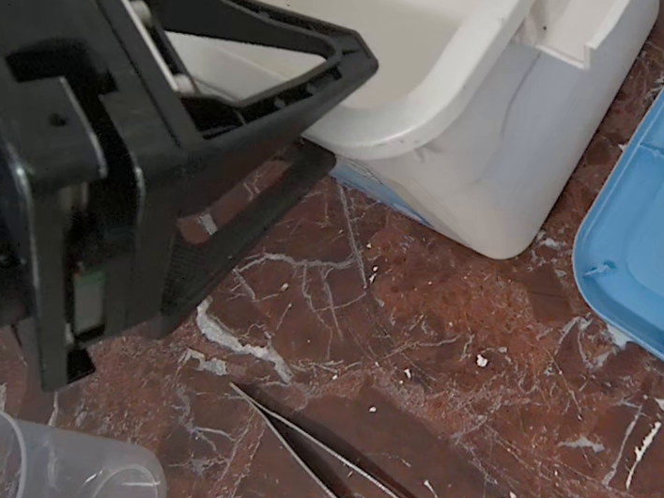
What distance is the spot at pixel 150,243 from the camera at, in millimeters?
157

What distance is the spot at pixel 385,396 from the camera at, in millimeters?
357

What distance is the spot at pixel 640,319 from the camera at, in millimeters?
291

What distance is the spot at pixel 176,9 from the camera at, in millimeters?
177

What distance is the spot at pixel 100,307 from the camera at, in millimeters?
172

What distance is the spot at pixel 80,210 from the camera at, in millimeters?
147

